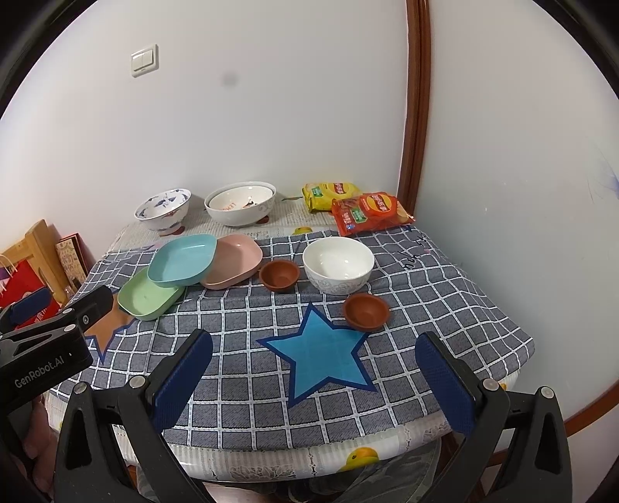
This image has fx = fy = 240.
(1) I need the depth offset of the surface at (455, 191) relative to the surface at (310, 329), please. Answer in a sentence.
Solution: The surface at (455, 191) sits deeper in the scene than the surface at (310, 329), by 20.2 centimeters.
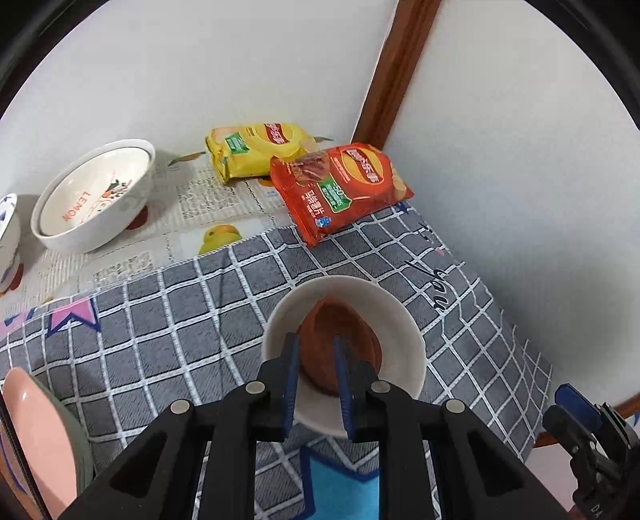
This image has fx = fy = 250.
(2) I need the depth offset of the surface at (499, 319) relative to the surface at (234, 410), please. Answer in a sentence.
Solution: The surface at (499, 319) sits deeper in the scene than the surface at (234, 410), by 21.3 centimeters.
